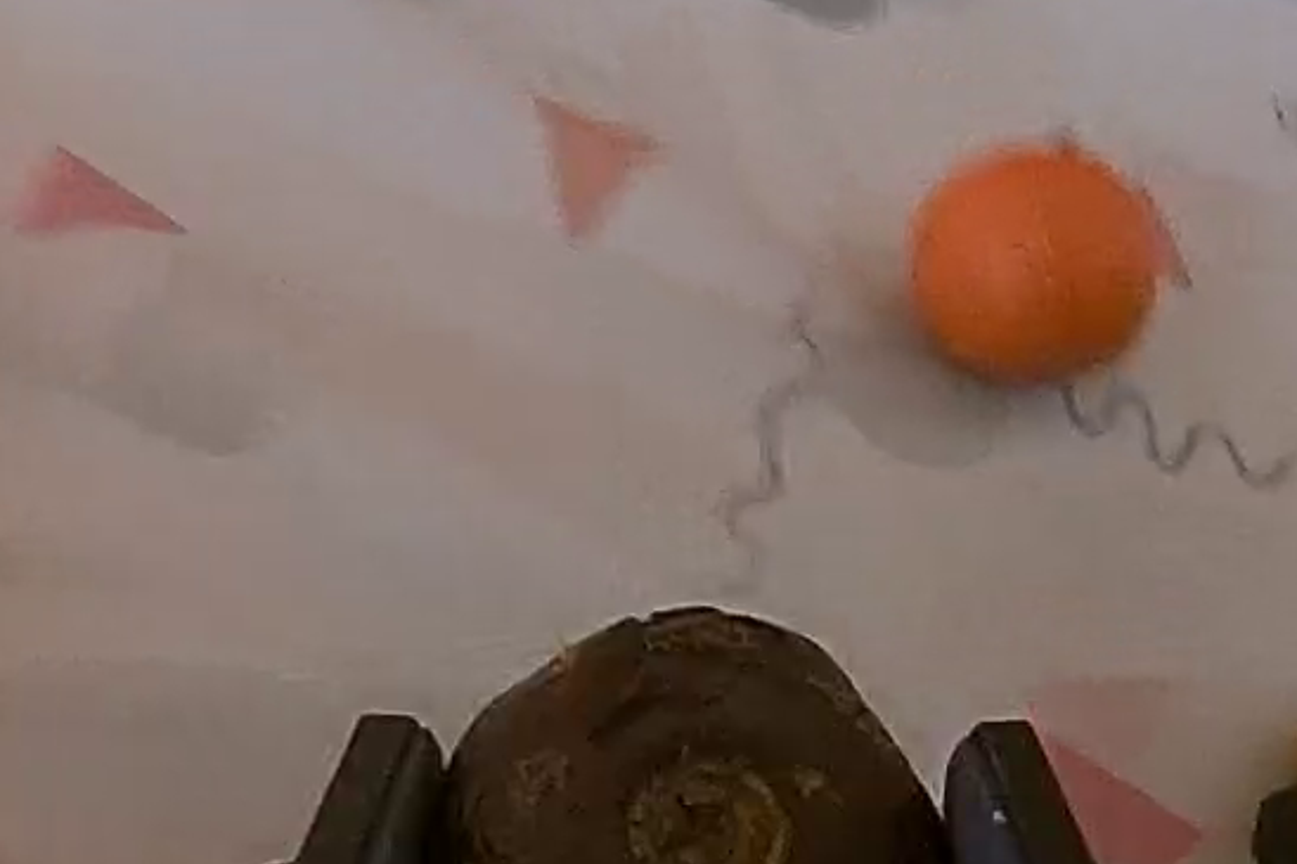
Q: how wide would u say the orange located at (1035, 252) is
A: Approx. 0.039 meters
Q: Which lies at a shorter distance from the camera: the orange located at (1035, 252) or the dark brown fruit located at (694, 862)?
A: The dark brown fruit
